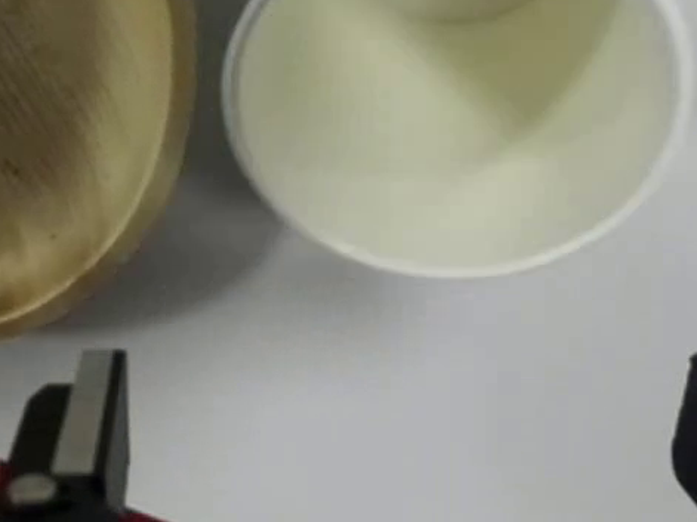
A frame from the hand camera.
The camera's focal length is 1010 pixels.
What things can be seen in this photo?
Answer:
A white round container, part of a round golden-brown item, and the gripper's dark fingers are in view over a pale surface.
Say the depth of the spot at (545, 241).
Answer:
The spot at (545, 241) sits about 20.2 centimetres away.
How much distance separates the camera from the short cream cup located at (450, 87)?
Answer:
Close to 25.8 centimetres.
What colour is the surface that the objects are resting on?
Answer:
Light grey or white
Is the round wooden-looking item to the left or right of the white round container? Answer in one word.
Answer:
Left
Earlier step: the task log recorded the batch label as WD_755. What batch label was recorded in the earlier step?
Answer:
The batch label recorded was WD_755.
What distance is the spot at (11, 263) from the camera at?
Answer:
That's 32.9 centimetres.
